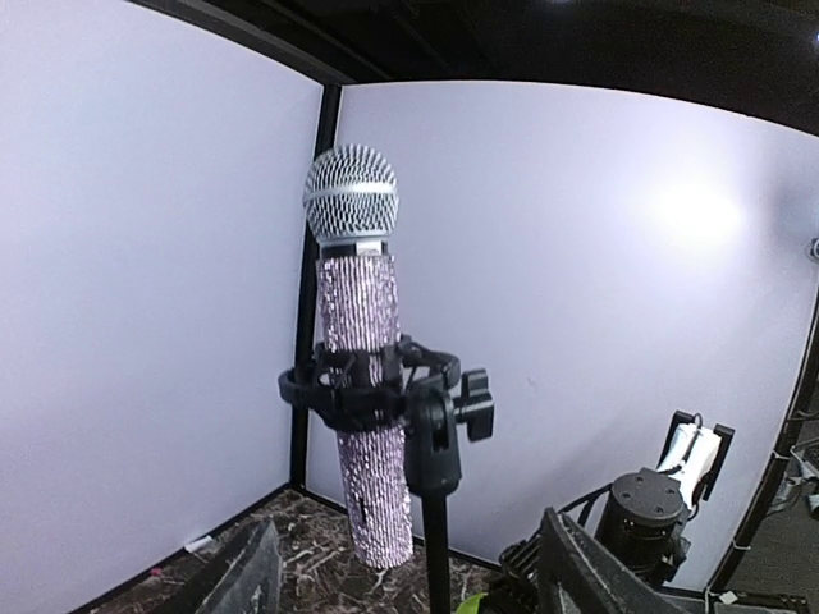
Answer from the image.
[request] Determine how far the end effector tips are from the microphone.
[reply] About 5.9 in
